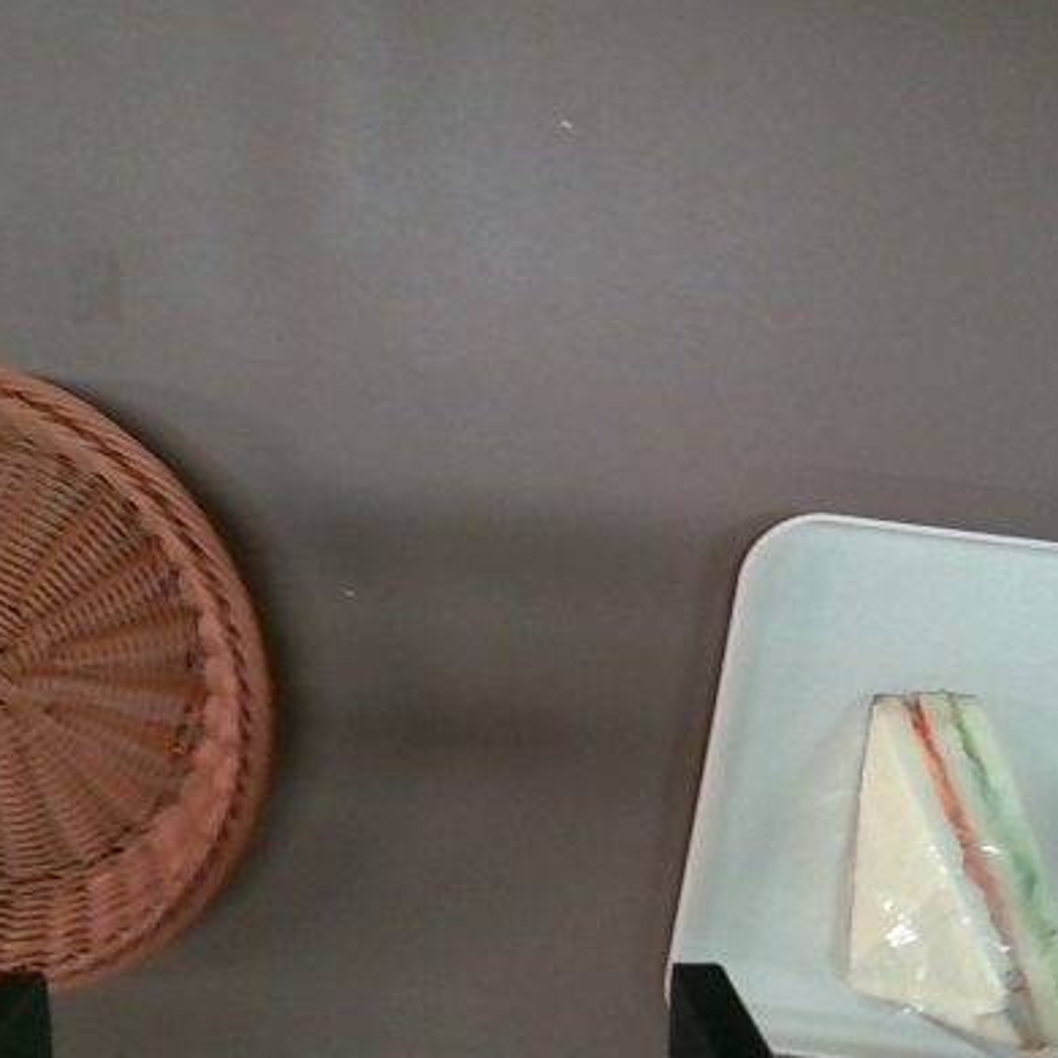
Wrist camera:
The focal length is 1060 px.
The sandwich, length end to end? 14.0 cm
For my lab report, what is the width of the sandwich? 9.0 cm
Tell me the distance from the viewpoint to the sandwich. 41.7 cm
